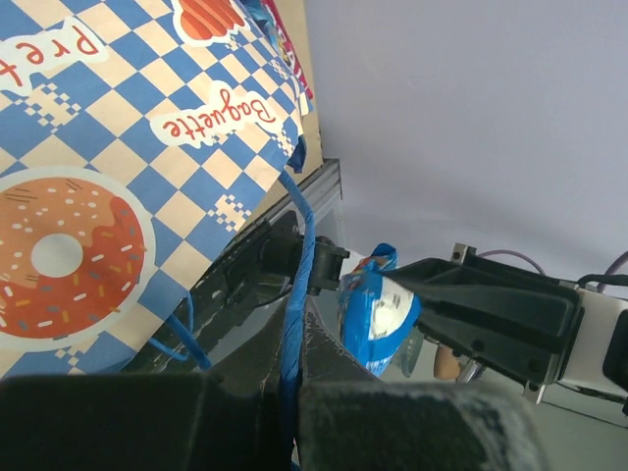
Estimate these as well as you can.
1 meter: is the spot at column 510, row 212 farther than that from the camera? no
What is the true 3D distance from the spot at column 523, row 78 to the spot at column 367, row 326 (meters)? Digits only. 0.588
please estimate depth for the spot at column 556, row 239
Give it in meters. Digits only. 0.711
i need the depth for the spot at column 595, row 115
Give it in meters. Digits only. 0.580
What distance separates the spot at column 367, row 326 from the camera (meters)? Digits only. 0.189
